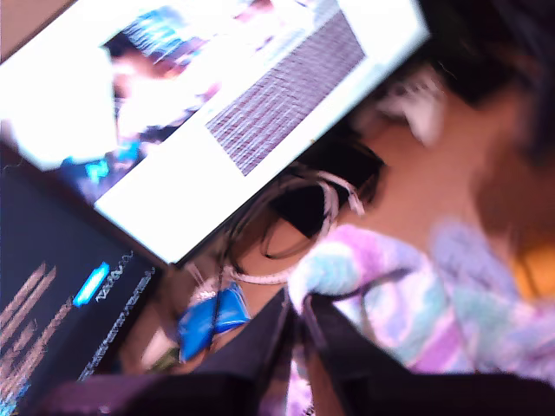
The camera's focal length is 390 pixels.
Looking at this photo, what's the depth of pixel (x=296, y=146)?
58.8 cm.

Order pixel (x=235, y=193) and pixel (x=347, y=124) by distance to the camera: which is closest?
Pixel (x=235, y=193).

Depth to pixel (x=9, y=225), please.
41.1 cm.

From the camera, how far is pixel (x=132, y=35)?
43.9 cm.

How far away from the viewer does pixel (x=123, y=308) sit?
50.8 cm.

